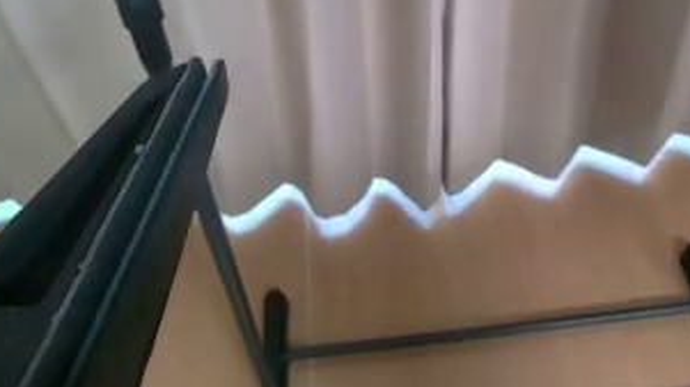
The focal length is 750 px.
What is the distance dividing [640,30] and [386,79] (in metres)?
0.436

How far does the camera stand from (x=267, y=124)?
4.264 ft

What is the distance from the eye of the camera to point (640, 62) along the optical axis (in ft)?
4.074

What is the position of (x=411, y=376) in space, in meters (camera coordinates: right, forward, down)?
(0.113, 1.272, 0.299)

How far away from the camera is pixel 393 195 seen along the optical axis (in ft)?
4.876

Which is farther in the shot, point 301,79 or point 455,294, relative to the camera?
point 455,294

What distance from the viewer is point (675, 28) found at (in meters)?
1.153

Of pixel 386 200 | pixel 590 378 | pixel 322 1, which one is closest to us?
pixel 322 1

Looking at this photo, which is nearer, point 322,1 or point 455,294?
point 322,1

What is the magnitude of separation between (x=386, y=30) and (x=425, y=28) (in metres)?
0.088

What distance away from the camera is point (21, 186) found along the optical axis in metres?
1.462

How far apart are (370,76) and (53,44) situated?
47.6 cm

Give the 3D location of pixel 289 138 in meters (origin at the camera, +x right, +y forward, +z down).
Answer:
(-0.092, 1.325, -0.099)

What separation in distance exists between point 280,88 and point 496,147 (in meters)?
0.445

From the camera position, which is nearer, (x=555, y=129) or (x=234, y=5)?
(x=234, y=5)

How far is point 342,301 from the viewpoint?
1372mm

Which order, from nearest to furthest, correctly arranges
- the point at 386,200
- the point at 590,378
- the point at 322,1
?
the point at 322,1 < the point at 590,378 < the point at 386,200

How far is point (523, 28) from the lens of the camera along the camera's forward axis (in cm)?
117.3

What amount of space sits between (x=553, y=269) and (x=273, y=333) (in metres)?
0.509

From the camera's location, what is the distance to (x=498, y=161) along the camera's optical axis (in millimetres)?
1463

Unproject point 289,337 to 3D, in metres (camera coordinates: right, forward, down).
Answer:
(-0.089, 1.337, 0.242)

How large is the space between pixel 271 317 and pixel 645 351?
25.13 inches

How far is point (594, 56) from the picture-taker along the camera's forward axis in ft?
4.032
